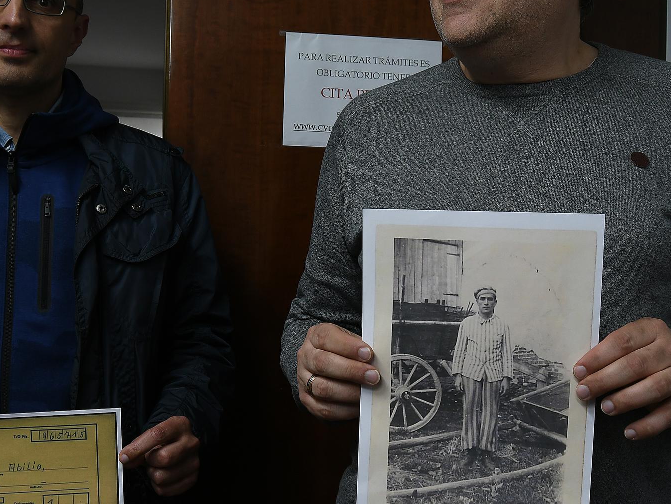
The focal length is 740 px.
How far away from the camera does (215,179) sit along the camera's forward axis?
1.79m

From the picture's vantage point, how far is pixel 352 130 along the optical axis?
115 cm

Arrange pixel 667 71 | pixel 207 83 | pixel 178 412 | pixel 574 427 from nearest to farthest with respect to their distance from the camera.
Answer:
pixel 574 427 < pixel 667 71 < pixel 178 412 < pixel 207 83

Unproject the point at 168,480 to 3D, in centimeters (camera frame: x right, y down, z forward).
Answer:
(-29, 39, 125)

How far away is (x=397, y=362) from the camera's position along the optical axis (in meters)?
0.89

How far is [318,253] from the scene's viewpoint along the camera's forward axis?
1148 mm

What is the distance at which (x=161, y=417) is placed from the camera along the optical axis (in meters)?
1.29

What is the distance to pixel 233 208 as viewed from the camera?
1803 millimetres

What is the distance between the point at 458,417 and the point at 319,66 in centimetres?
117

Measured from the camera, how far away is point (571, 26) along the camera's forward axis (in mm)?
1098

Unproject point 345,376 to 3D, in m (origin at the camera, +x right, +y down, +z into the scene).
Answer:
(0.01, 0.15, 0.90)

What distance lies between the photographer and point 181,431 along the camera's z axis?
1.26 metres

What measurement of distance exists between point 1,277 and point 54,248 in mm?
108

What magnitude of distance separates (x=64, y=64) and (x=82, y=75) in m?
7.71

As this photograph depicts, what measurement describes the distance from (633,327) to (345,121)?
55cm

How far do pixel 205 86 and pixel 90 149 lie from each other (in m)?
0.45

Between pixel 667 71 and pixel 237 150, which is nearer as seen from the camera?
pixel 667 71

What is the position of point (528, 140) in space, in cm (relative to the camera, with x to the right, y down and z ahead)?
(26, -15, 102)

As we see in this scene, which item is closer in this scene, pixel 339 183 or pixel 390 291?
pixel 390 291

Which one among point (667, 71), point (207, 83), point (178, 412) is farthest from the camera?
point (207, 83)

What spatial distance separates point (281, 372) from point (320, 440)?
0.20 metres

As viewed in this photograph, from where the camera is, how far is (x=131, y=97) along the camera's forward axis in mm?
8637

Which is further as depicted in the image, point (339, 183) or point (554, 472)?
point (339, 183)
